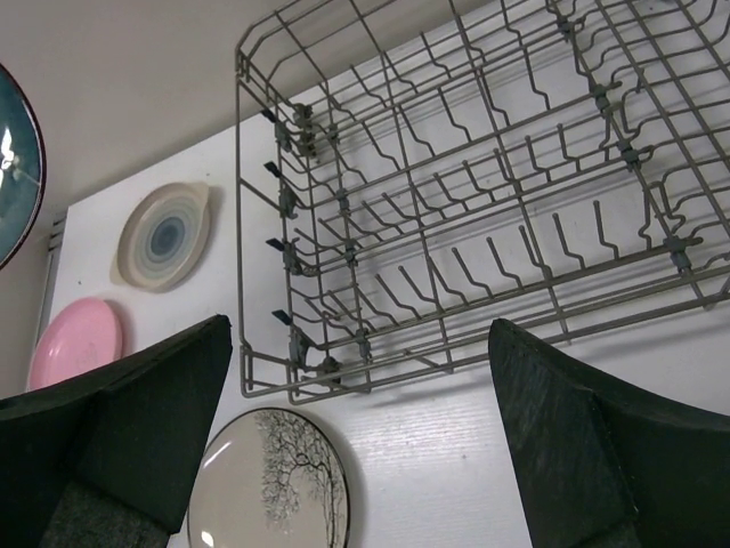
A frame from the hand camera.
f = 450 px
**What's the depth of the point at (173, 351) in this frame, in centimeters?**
10.9 cm

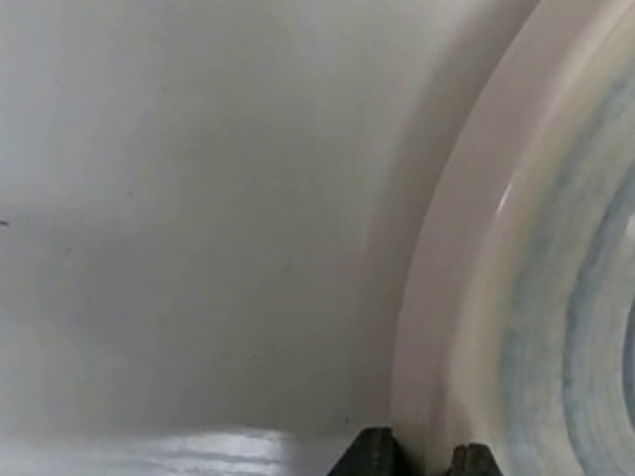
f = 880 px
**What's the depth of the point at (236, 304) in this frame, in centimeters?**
13.4 cm

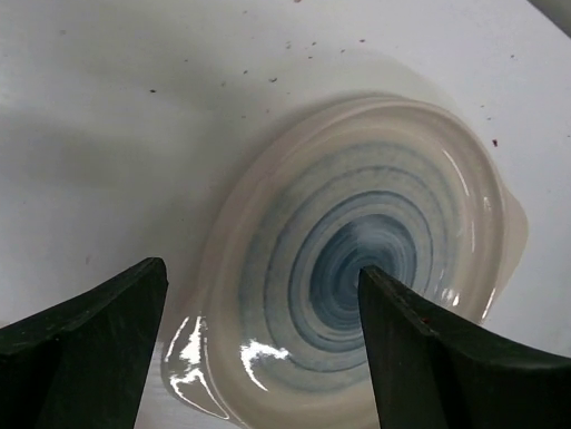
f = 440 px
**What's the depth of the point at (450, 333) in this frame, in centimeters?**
8.6 cm

